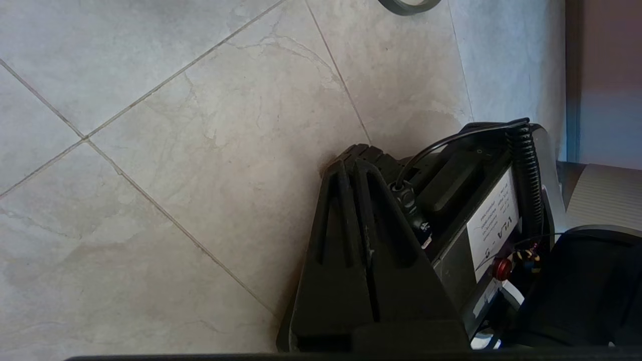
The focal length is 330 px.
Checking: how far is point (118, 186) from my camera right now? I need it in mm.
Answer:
Depth: 337 mm.
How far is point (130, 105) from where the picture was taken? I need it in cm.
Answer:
That's 32.7 cm.
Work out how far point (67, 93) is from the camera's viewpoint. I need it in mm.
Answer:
296 mm or so.
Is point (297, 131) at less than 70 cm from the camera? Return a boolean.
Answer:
true
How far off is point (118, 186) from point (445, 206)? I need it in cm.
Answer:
My estimate is 32.8 cm.
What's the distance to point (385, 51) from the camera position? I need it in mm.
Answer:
Roughly 530 mm.
